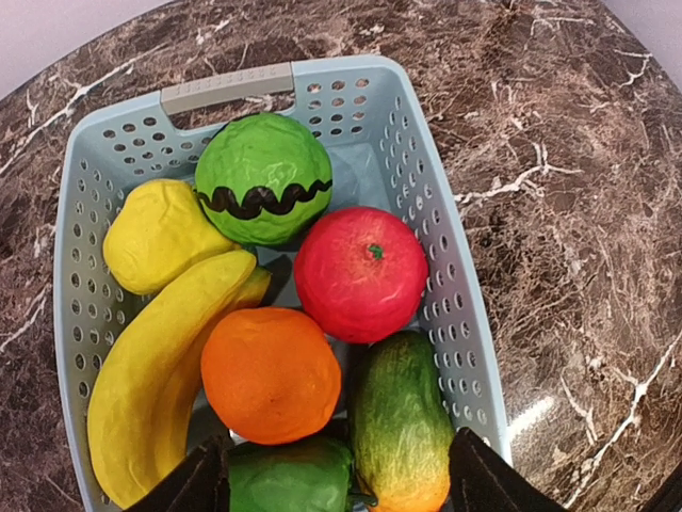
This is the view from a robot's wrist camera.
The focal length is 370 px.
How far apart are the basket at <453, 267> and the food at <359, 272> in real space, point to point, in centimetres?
approx. 4.8cm
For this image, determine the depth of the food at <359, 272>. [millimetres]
approx. 174mm
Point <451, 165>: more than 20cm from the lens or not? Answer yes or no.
yes
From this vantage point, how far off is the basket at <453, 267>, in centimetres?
approx. 17.6cm
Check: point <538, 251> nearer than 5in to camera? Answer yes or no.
no
